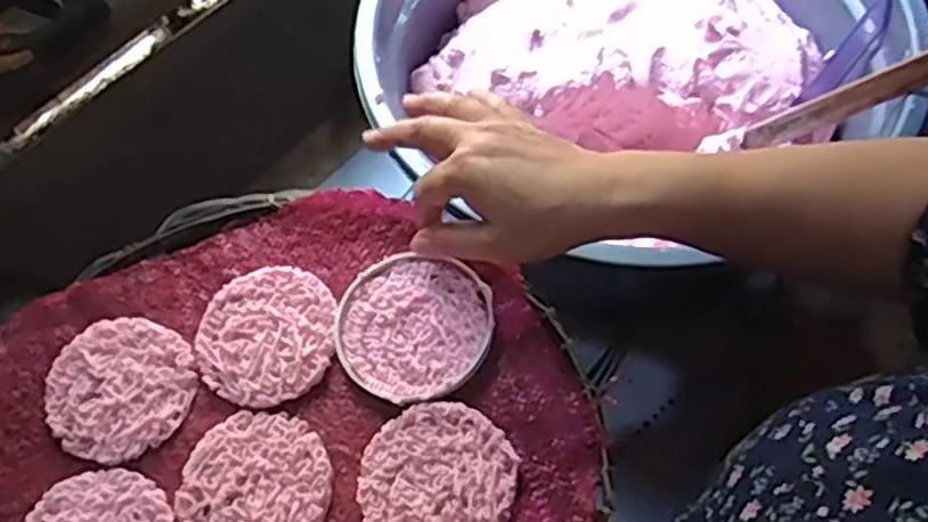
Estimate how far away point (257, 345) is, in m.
0.454
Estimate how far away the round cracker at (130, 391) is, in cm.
44.8
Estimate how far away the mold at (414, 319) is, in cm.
45.1
